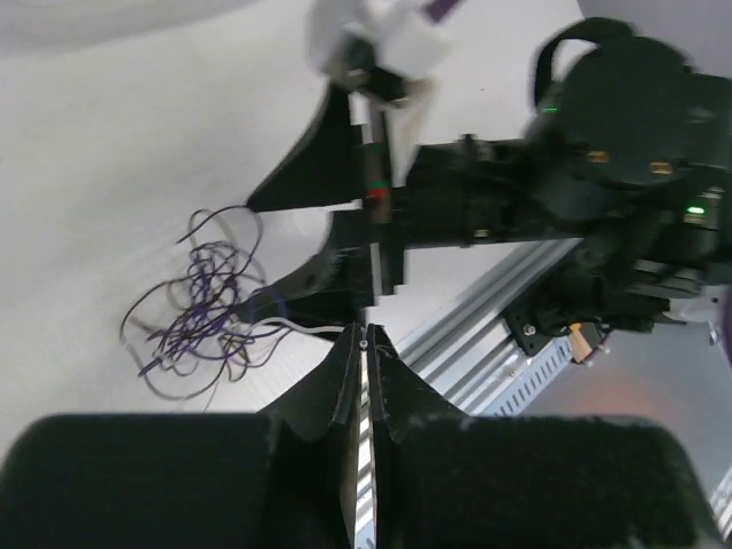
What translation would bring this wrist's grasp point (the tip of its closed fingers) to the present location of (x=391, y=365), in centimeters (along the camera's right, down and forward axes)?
(0.7, 0.2, -4.6)

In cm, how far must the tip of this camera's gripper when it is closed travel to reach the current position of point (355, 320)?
10.3

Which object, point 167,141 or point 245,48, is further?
point 245,48

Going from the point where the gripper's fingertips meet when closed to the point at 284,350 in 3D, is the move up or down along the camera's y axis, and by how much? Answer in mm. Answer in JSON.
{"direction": "down", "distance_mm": 46}

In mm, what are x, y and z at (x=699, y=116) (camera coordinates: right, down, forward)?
(120, -60, 161)

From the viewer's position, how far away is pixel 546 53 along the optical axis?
0.676ft

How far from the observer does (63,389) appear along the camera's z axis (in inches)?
13.21

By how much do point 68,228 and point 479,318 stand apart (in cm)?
40.8

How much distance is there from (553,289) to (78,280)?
496 millimetres

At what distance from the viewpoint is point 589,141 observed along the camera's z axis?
6.35 inches

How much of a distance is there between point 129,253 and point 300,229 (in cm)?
14.5

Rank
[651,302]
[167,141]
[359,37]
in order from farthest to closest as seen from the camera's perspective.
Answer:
[651,302], [167,141], [359,37]

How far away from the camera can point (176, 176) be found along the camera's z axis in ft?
1.227

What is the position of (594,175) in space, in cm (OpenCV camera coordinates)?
(8.2, -3.8, 16.1)

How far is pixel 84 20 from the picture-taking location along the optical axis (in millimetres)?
347

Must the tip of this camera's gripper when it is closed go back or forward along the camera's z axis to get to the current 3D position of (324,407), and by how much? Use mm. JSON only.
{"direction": "back", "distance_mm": 70}

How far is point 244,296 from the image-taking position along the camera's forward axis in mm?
397

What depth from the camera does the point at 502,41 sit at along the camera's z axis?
54.1 cm

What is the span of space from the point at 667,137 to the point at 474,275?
1.169 ft

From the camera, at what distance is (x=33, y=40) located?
332 mm

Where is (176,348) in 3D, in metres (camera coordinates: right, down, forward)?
(-0.160, 0.055, 0.371)

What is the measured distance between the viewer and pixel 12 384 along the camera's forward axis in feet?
1.055

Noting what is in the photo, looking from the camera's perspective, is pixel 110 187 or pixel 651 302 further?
pixel 651 302

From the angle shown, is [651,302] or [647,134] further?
[651,302]

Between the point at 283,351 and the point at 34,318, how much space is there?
192 mm

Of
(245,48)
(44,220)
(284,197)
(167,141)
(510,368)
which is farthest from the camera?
(510,368)

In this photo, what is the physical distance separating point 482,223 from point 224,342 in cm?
25.4
